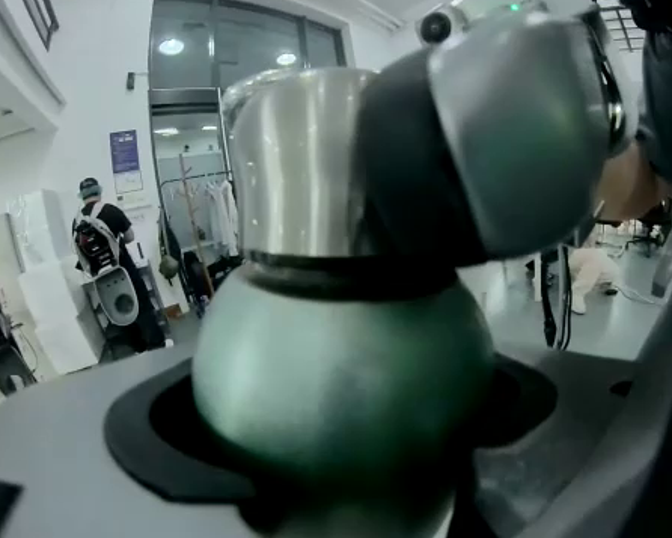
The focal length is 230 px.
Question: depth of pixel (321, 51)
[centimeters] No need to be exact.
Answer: 328 centimeters.

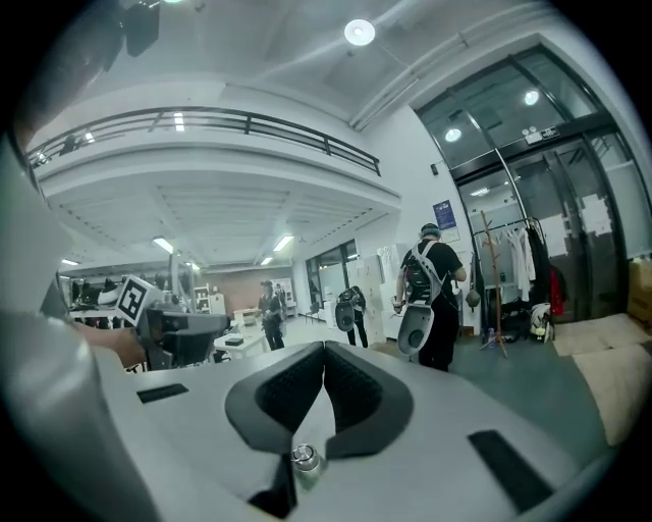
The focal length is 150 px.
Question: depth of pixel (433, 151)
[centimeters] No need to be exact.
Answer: 204 centimeters.

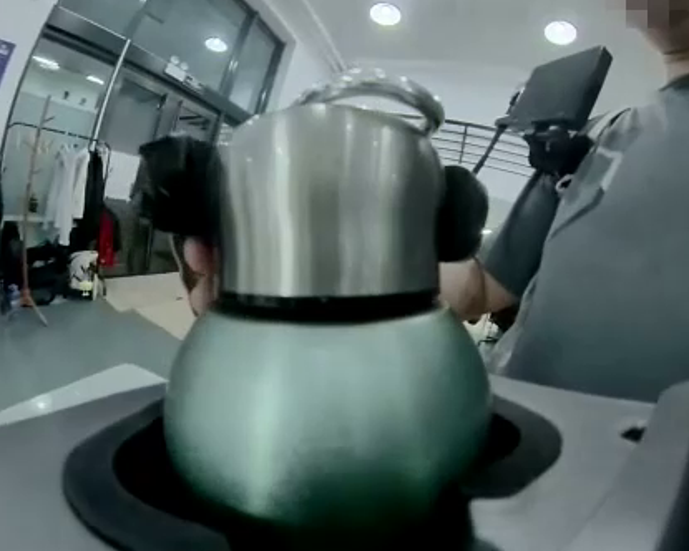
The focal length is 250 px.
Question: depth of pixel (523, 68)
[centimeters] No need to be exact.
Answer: 341 centimeters.

